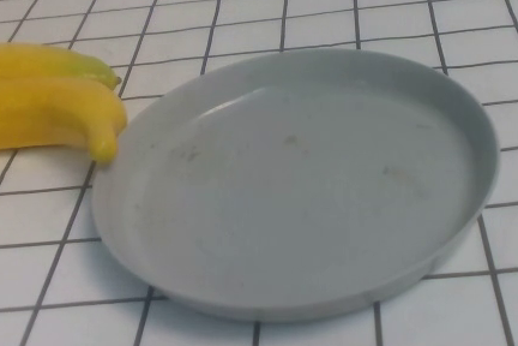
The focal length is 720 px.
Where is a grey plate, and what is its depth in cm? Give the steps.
Position in the image: (247, 298)
Endpoints: (92, 209), (497, 164)
Apparent size = √((497 − 92)² + (209 − 164)²) = 407 px
True size ≈ 18.6 cm
Depth = focal length × true size / apparent size = 720 × 18.6 / 407 = 32.9 cm
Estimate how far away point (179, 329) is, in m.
0.300
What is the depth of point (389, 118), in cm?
38.7
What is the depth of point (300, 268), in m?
0.313
